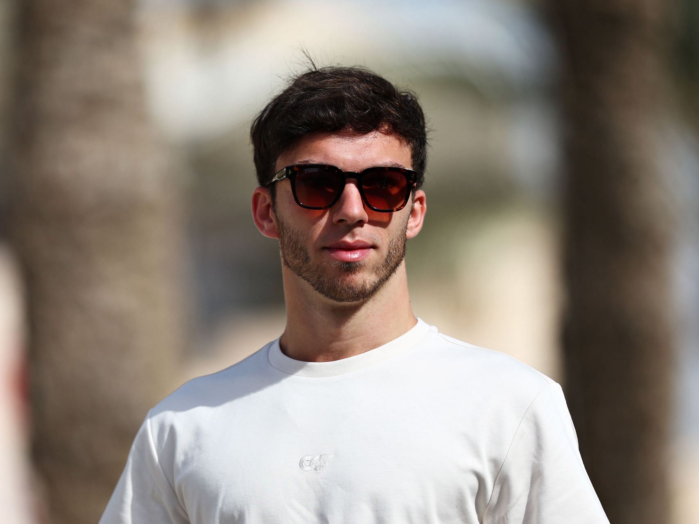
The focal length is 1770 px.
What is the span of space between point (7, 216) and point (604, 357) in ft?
12.7

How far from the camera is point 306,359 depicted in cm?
457

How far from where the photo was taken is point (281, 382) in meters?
4.49

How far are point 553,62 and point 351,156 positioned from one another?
8.37 metres

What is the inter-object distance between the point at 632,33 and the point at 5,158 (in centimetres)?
421

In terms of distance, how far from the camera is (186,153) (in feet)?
101

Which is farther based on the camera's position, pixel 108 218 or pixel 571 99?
pixel 571 99

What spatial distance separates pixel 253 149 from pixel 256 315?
29.6m

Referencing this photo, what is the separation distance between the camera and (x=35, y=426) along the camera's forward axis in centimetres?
969

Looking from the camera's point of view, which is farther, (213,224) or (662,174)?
(213,224)

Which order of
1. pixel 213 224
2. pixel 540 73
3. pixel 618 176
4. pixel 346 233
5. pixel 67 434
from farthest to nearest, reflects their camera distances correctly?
pixel 213 224 → pixel 540 73 → pixel 618 176 → pixel 67 434 → pixel 346 233

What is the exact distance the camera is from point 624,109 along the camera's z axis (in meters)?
11.7

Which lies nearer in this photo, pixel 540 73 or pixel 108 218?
pixel 108 218

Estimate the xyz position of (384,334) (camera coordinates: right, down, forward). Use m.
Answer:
(0.09, 0.18, 4.49)

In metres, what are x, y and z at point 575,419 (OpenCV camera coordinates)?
(1.49, 1.04, 11.69)

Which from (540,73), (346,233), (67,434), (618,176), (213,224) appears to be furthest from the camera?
(213,224)

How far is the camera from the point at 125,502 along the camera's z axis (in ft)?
15.1

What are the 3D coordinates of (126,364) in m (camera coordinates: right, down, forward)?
(-1.22, 0.56, 9.73)

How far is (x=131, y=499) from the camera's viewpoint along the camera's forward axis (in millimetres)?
4600

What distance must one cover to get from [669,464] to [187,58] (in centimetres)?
1694

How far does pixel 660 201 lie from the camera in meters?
11.6

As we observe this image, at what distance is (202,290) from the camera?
34012 millimetres

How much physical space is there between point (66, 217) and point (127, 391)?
3.32ft
